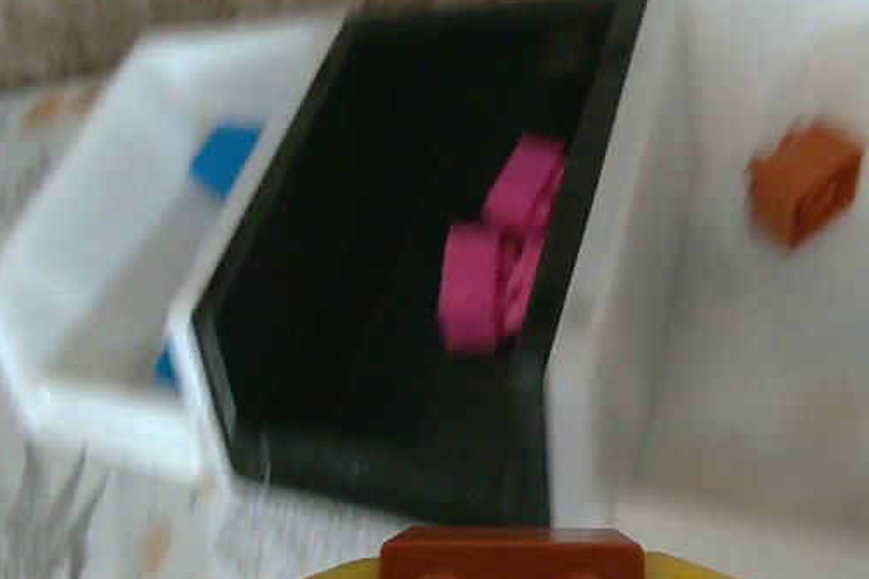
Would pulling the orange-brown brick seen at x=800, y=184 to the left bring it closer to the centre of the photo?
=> yes
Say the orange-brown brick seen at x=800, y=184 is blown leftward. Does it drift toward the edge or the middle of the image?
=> the middle
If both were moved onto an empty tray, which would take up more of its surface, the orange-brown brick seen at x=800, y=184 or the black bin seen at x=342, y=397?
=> the black bin
